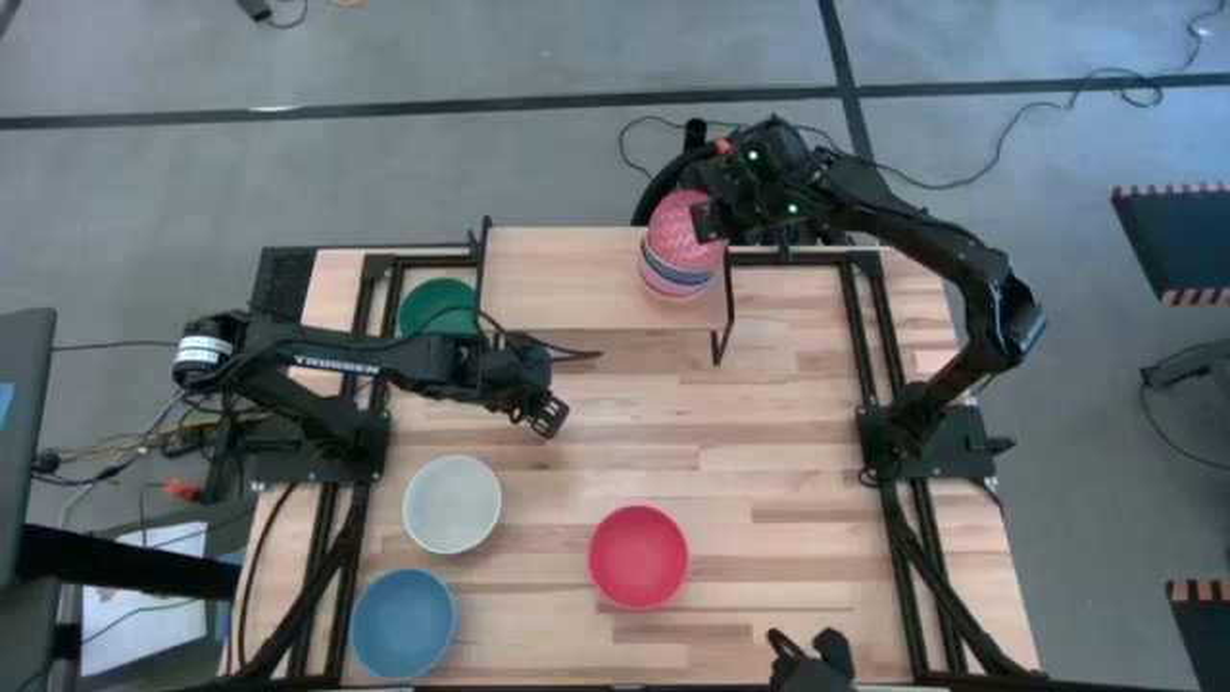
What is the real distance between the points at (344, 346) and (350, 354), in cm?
1.1
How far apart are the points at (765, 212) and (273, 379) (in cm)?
67.1
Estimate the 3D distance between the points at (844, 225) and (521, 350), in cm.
41.3
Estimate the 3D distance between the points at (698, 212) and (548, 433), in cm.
36.3
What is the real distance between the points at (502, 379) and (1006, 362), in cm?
58.1
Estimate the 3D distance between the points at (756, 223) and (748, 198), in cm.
3.5
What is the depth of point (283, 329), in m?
0.672
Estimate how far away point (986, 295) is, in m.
0.655
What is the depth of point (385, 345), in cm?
71.8
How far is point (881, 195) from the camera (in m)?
0.698
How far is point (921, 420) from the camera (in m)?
0.888
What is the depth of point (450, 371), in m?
0.732
